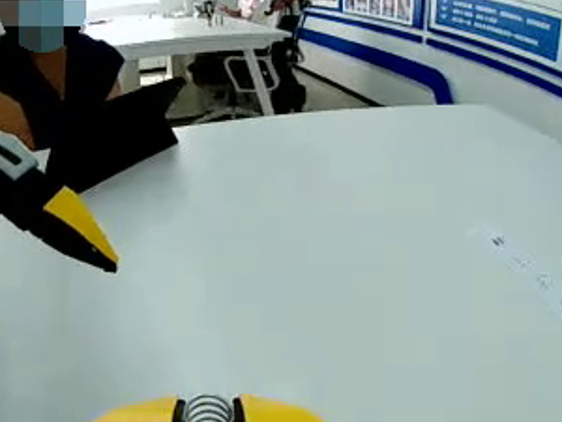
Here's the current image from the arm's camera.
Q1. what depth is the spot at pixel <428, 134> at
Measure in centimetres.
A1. 74.8

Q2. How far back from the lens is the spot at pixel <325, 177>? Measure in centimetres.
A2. 55.6

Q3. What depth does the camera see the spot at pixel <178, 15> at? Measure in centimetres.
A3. 327.3

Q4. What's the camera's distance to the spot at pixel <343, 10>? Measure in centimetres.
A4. 335.2

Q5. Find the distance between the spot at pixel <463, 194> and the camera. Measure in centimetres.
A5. 54.4

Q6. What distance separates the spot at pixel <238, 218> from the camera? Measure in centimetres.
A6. 45.7

